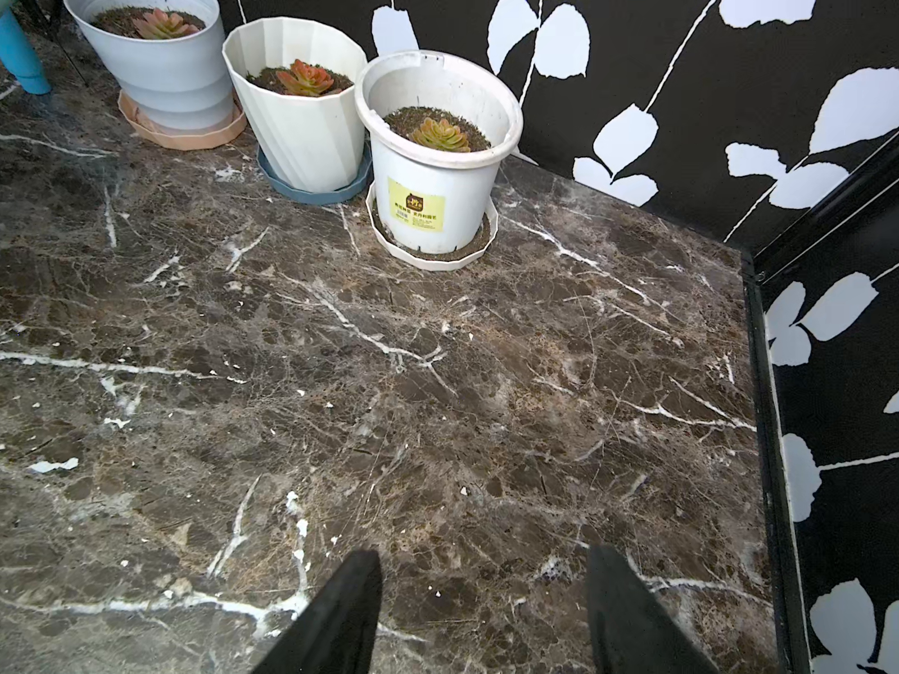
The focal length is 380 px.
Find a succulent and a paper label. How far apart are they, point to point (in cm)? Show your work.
Succulent: pixel (436, 134), depth ≈ 39.6 cm
Paper label: pixel (418, 209), depth ≈ 40.5 cm
Difference in the image plane ≈ 7.3 cm
Depth difference = 40.5 - 39.6 = 0.9 cm
Total distance = √(difference in the image plane² + depth difference²) = √(7.3² + 0.9²) = 7.4 cm
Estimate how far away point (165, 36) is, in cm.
40.2
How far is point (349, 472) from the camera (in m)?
0.34
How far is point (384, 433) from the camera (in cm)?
36.2
